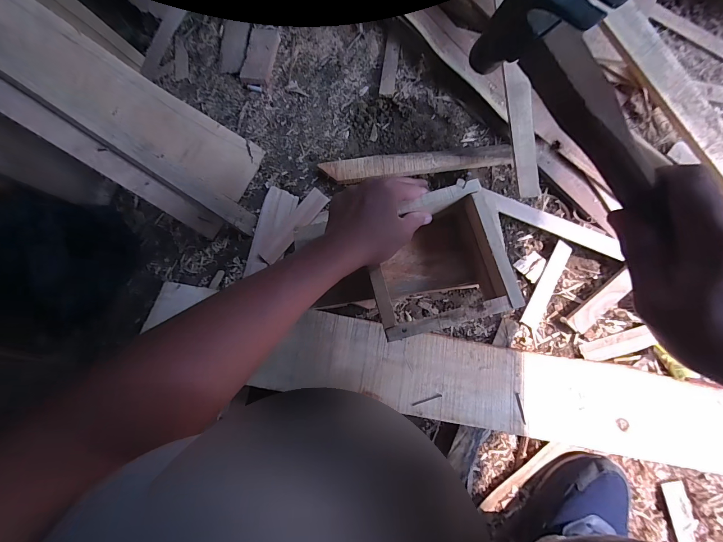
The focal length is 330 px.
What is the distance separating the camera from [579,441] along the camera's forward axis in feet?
1.557

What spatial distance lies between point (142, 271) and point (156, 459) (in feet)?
1.615

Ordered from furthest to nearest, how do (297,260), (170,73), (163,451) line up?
(170,73), (297,260), (163,451)

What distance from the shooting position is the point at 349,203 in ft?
1.152

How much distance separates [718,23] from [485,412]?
73.7cm

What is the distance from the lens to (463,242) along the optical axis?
42.8 cm

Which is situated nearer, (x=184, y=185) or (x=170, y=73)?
(x=184, y=185)

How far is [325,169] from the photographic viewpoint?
0.553 metres

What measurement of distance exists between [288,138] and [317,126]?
0.057m

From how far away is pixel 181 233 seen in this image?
560 mm

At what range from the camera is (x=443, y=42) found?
1.837ft

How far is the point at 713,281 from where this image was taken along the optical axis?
178 mm

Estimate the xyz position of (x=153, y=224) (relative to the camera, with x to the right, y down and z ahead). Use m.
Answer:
(-0.358, -0.081, 0.569)

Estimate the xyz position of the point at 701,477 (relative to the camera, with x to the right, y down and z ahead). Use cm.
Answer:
(47.9, 29.1, 46.6)

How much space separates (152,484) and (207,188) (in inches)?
16.89

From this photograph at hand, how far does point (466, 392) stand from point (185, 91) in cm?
71.8

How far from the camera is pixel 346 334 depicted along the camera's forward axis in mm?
506

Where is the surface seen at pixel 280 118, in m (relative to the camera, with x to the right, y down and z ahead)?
(-0.147, -0.280, 0.606)

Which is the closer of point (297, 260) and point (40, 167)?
point (297, 260)

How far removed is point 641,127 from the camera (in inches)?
21.64

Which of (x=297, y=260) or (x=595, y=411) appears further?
(x=595, y=411)

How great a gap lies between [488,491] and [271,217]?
53.7cm

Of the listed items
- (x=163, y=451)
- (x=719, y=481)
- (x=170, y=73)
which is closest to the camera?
(x=163, y=451)
